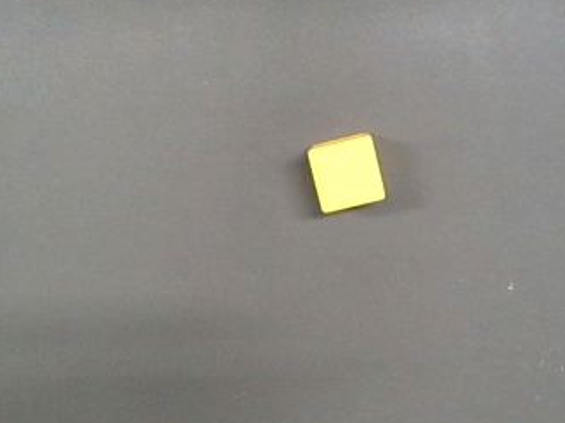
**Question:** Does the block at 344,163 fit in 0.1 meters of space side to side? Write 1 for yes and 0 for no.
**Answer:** 1

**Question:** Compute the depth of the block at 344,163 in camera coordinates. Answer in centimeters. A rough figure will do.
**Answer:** The camera is 51 centimeters from the block at 344,163.

